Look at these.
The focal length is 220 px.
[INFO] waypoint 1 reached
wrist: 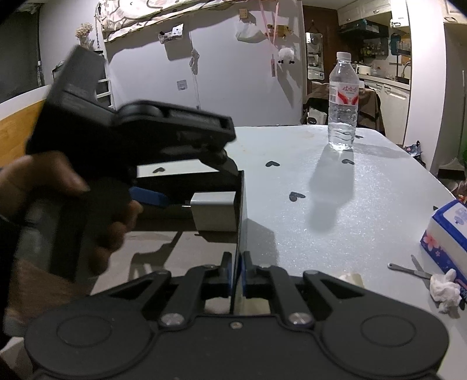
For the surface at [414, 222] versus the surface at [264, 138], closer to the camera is the surface at [414, 222].
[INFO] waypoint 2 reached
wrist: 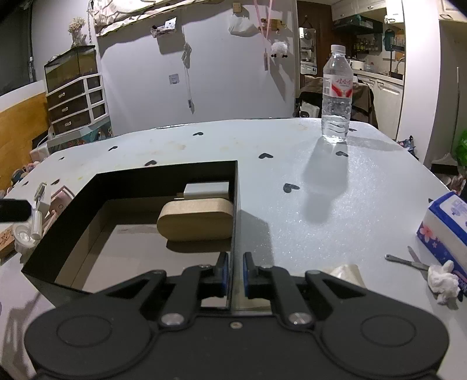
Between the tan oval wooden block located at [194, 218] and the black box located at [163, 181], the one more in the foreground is the tan oval wooden block.
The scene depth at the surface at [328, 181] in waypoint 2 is 31.8 centimeters.
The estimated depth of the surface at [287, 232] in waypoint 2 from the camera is 23.9 centimeters.
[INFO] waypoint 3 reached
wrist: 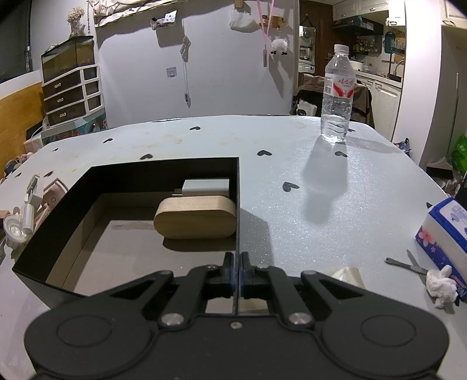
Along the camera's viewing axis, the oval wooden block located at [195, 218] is 20.9 centimeters out.
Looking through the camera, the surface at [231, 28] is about 84.2 centimeters away.
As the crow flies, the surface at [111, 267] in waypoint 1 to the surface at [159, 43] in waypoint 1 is 119.7 centimeters.
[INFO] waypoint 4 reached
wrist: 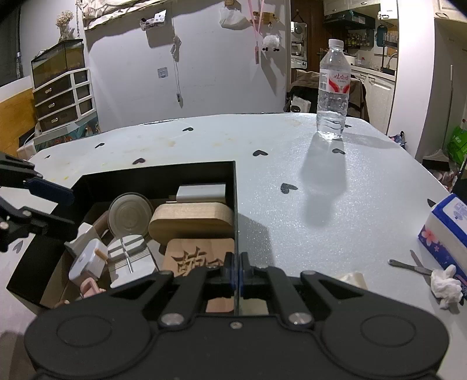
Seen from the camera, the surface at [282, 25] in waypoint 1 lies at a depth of 81.5 centimeters.
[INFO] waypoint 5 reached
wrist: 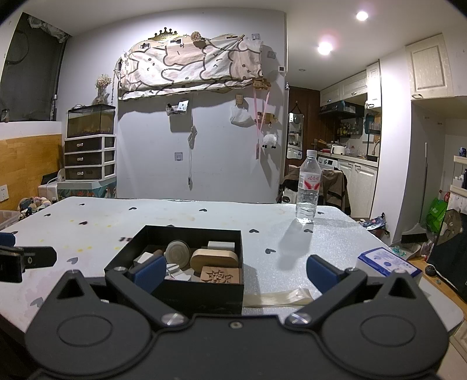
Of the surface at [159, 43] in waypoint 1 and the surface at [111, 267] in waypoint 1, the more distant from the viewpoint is the surface at [159, 43] in waypoint 1.
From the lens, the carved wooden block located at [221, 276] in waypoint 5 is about 34.4 centimeters away.
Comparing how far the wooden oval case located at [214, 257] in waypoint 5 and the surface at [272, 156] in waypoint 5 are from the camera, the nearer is the wooden oval case located at [214, 257] in waypoint 5.
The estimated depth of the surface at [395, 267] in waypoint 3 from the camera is 18.2 centimeters.
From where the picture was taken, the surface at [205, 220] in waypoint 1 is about 25.2 centimeters away.
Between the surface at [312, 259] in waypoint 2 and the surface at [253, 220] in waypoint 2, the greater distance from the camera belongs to the surface at [253, 220] in waypoint 2.
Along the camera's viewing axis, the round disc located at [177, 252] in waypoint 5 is 39.0 centimeters out.
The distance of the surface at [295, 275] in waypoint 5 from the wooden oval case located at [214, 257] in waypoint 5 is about 15.5 centimeters.
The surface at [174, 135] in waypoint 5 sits 130.3 centimeters from the camera.
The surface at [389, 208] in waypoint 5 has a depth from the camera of 156.9 centimeters.
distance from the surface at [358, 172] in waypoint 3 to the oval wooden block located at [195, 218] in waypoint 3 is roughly 29.3 centimeters
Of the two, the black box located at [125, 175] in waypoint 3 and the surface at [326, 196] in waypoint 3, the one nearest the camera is the black box located at [125, 175] in waypoint 3.
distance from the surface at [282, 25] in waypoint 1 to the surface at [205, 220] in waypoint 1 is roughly 110.6 centimeters
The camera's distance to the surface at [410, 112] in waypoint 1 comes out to 126.7 centimeters.
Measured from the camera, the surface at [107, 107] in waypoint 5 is 111.1 centimeters away.
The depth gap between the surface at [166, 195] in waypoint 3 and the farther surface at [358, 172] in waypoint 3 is 8.2 centimeters.
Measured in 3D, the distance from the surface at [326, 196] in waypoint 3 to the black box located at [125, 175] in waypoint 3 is 26.7 centimeters.
